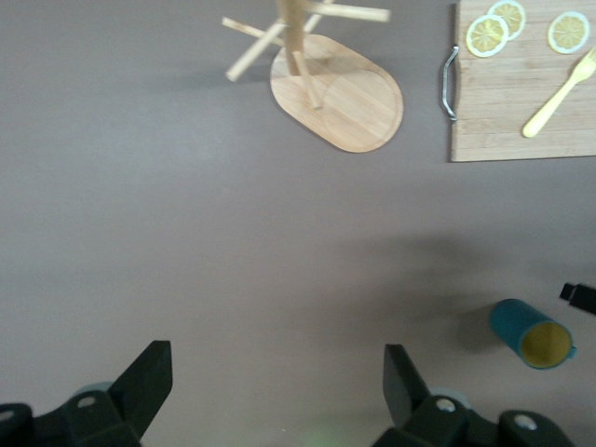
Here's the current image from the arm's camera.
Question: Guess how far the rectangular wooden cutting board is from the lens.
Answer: 55.6 cm

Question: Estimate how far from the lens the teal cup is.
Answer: 60.1 cm

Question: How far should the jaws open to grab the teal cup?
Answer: 7.4 cm

